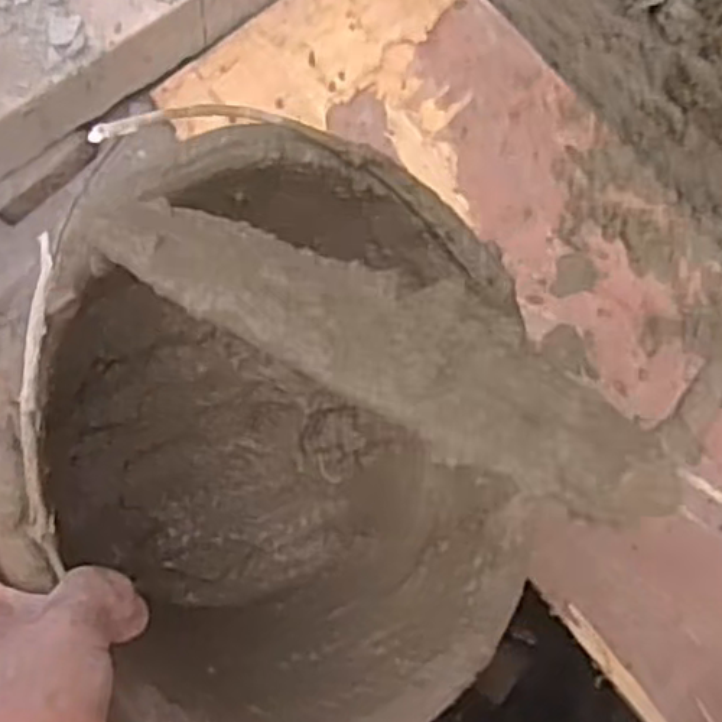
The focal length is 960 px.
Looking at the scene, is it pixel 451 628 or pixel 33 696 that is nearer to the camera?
pixel 33 696

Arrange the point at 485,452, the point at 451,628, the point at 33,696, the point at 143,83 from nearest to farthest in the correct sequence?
1. the point at 485,452
2. the point at 33,696
3. the point at 451,628
4. the point at 143,83

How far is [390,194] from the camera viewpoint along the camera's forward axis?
1.382 ft

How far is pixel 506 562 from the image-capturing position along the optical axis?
0.46 meters

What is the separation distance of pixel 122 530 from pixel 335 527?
0.11 meters

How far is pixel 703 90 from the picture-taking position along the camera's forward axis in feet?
2.06

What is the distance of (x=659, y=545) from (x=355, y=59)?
0.39 metres

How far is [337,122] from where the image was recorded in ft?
2.27

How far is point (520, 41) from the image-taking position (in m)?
0.71

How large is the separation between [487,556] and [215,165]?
0.708 ft

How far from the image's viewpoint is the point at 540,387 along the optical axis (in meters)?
0.21

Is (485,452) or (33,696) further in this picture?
(33,696)

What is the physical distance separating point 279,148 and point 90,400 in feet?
0.60

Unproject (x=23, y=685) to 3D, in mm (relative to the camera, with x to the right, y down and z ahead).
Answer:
(-101, 95, 289)

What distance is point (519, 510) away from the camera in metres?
0.46

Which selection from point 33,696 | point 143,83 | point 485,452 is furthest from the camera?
point 143,83

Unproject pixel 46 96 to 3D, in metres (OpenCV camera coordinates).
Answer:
(-0.212, -0.178, 0.613)

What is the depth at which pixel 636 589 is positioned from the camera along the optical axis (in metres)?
0.66

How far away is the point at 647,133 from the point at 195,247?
556mm

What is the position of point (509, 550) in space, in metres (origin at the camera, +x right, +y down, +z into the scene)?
(0.064, 0.083, 0.456)

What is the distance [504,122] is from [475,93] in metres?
0.03

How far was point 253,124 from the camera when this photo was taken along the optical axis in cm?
37.6

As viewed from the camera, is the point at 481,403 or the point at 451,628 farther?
the point at 451,628
